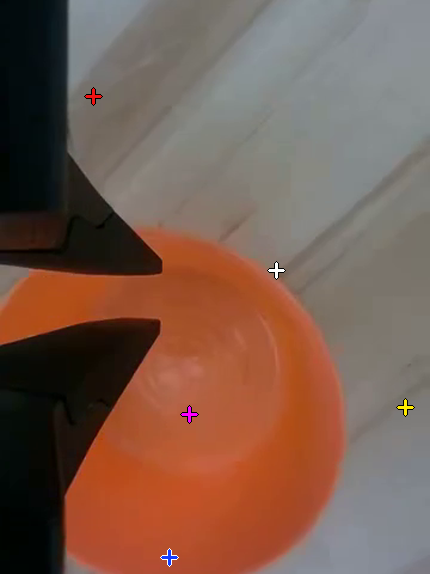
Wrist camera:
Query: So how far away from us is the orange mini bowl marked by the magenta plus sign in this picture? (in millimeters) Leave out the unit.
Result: 165
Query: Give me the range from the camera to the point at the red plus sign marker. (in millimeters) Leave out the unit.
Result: 156
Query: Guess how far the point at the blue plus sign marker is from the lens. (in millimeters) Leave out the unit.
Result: 142
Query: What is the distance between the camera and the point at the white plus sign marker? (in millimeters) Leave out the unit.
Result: 160
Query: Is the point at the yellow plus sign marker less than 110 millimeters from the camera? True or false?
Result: False
